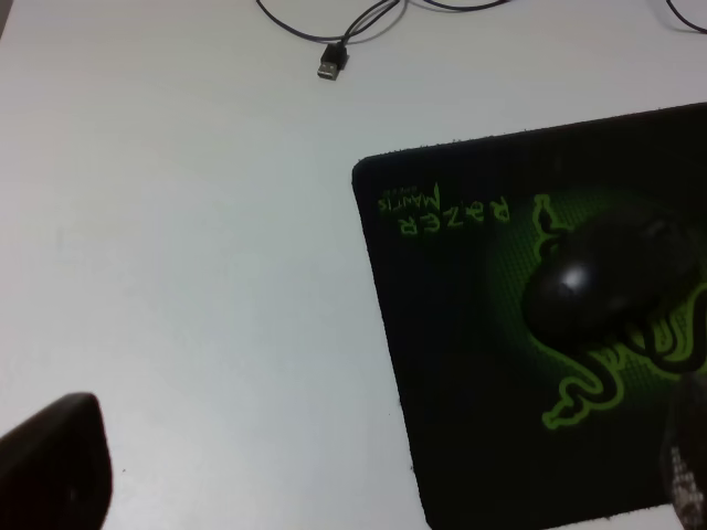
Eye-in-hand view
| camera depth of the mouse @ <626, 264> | 36.2 cm |
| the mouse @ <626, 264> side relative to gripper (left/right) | right |
